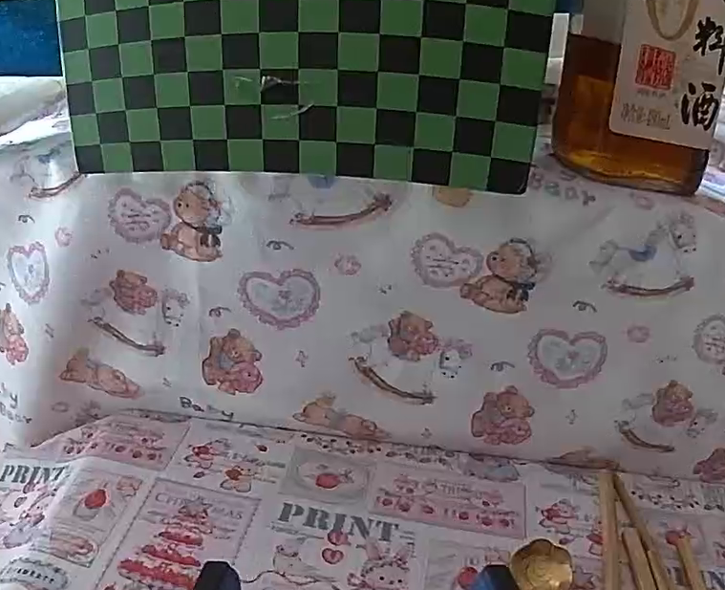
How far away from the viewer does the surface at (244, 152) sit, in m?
Roughly 0.208 m from the viewpoint.
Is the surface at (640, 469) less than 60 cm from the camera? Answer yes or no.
yes
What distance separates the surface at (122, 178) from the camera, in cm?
I'd estimate 23.7 cm.
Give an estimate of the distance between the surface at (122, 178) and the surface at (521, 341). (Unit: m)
0.189 m
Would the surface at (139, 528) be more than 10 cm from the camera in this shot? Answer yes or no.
yes
